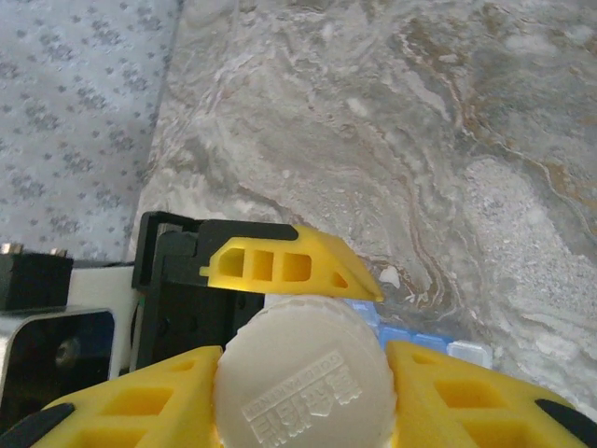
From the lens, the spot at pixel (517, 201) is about 11.0 in away.
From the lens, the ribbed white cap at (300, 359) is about 3.2 in away.
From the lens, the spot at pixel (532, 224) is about 10.6 in away.
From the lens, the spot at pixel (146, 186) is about 26.3 in away.
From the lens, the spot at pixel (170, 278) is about 5.6 in away.
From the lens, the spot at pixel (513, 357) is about 10.6 in away.
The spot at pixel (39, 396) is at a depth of 3.8 in.
